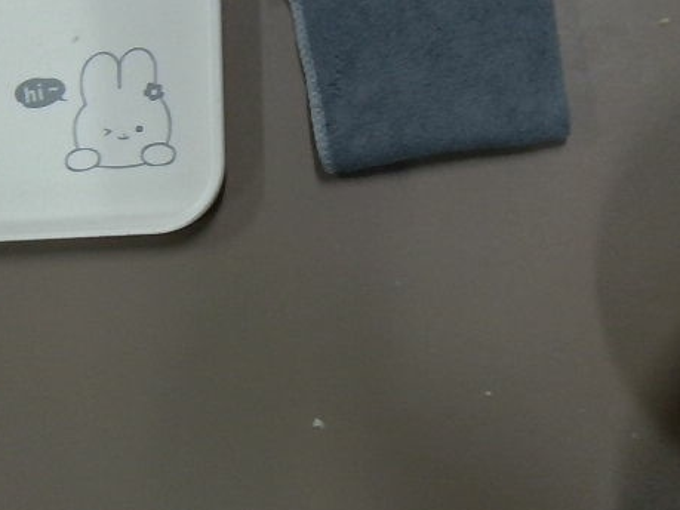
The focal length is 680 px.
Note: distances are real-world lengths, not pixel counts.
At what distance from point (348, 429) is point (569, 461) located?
0.106 m

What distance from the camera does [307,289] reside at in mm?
345

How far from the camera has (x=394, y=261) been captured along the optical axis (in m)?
0.339

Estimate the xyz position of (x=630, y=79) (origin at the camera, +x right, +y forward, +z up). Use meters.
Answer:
(0.141, 0.325, 0.085)

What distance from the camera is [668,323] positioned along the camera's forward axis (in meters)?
0.319

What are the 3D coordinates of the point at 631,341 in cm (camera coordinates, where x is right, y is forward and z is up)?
(13.8, 32.1, -4.1)

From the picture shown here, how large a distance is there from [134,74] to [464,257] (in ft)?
0.645

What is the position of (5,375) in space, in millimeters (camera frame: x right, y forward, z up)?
(-176, 367, -63)

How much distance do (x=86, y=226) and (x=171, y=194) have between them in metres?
0.047

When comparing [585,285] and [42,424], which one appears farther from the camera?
[42,424]

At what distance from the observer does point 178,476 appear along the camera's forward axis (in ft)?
1.154

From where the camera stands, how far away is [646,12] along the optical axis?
32.5 centimetres

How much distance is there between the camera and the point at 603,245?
32.5 centimetres

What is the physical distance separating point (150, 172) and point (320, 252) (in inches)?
3.89

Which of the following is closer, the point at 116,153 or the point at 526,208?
the point at 526,208

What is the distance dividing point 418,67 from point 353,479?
0.204 metres

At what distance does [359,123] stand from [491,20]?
0.081m

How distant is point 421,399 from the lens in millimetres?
335

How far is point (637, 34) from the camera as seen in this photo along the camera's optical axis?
0.325 m

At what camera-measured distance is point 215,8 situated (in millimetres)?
355

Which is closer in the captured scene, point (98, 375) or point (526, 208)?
point (526, 208)
